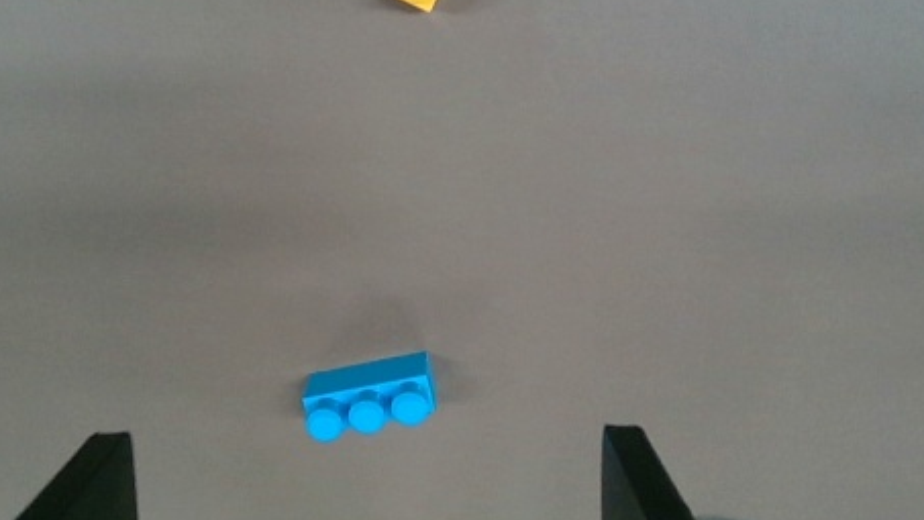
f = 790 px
**Question:** From the tips of the fingers, how far forward along the approach axis is the block located at 360,396 in centimetres? Leave out the unit.
**Answer:** 40.0

**Question:** what sideways move puts the gripper in line with the block located at 360,396 in centimetres? Leave out the unit. Use signs: + is right.
**Answer:** -3.6

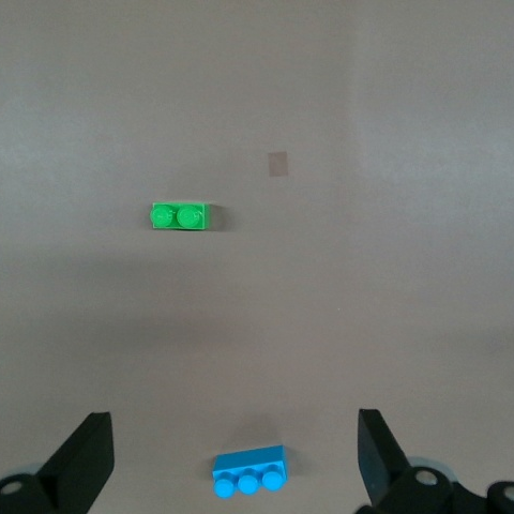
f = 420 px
**Question:** From the tips of the fingers, how far forward along the approach axis is the block located at 250,470 in centimetres? Leave out the unit.
**Answer:** 35.2

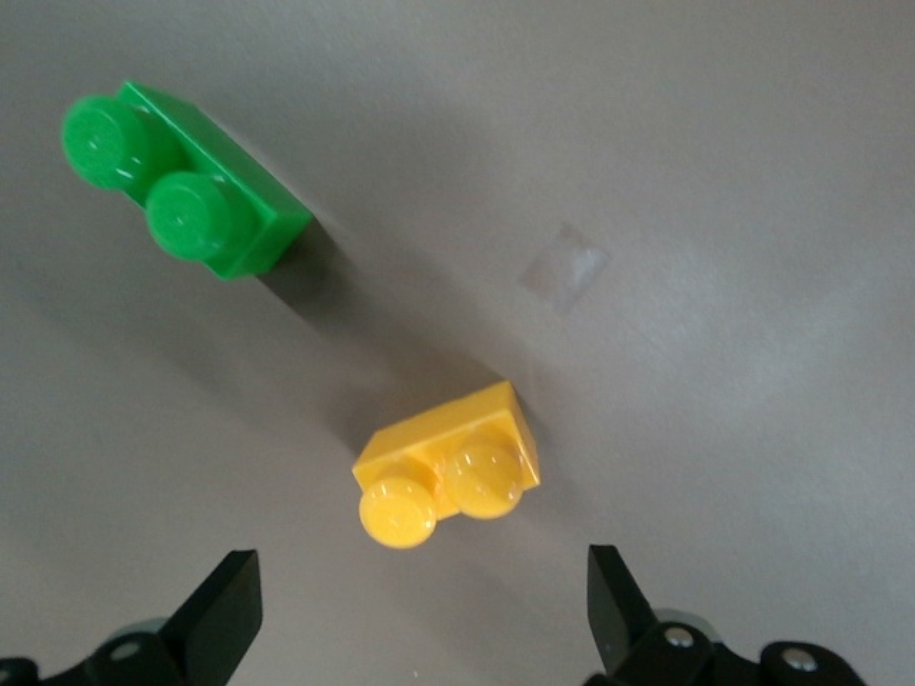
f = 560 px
**Question:** From the tips of the fingers, how far forward along the approach axis is the block located at 462,456 in centimetres? Leave out the unit.
**Answer:** 2.9

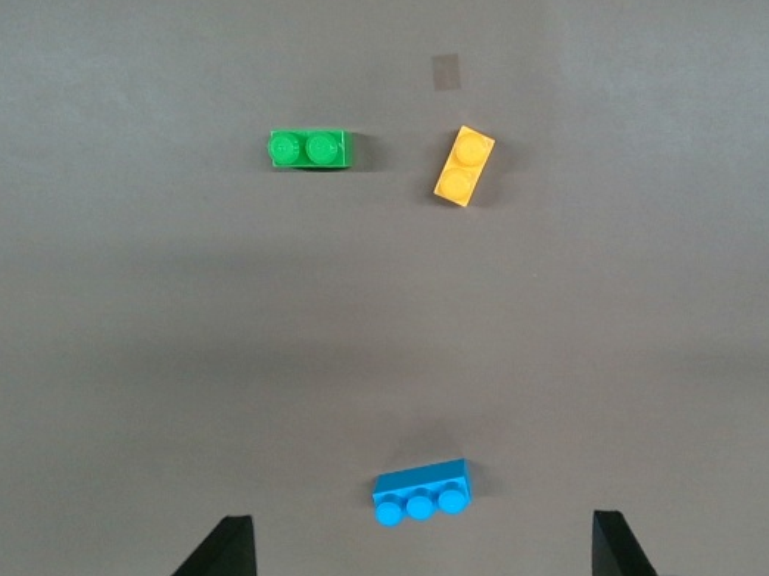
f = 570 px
**Question:** From the tips of the fingers, how far forward along the approach axis is the block located at 420,492 in centimetres? Leave out the unit.
**Answer:** 38.5

